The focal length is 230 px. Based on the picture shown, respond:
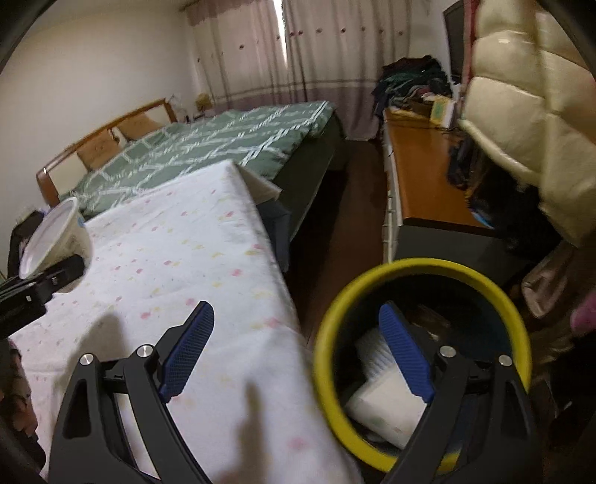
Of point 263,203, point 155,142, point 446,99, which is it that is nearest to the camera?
point 263,203

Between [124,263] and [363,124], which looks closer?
[124,263]

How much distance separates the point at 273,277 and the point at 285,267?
401 millimetres

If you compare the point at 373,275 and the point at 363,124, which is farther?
the point at 363,124

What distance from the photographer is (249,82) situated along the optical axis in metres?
2.410

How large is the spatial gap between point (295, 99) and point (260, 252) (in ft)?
9.339

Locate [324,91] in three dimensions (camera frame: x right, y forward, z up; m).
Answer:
(0.343, 2.269, 1.818)

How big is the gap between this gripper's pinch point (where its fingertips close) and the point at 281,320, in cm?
4.3

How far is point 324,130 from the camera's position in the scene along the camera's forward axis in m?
1.410

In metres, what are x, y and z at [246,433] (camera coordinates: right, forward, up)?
(-0.030, 0.101, -0.115)

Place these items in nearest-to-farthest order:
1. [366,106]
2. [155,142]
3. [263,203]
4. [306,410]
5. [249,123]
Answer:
[306,410], [263,203], [249,123], [155,142], [366,106]

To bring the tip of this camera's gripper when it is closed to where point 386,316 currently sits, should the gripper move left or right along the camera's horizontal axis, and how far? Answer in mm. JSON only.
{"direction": "right", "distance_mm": 45}

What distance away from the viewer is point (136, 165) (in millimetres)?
1354

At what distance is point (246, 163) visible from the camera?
0.801m

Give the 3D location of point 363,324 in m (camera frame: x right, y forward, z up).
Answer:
(0.081, 0.252, -0.095)

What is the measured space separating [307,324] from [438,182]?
0.790 meters

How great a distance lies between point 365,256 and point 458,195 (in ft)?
2.454

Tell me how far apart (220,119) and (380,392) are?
87.85 inches

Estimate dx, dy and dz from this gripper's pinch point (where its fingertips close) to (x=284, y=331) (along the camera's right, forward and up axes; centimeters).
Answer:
(-0.9, 2.9, -2.7)

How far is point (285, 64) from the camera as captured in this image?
2.162 m

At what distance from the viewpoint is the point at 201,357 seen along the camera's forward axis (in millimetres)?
143

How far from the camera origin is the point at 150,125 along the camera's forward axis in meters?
1.945

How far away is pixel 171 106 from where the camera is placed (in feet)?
7.561

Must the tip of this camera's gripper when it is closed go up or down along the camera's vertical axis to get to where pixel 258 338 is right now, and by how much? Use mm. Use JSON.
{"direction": "down", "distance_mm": 31}

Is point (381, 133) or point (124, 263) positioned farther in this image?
point (381, 133)

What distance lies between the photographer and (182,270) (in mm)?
212

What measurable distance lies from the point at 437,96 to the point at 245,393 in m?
1.699
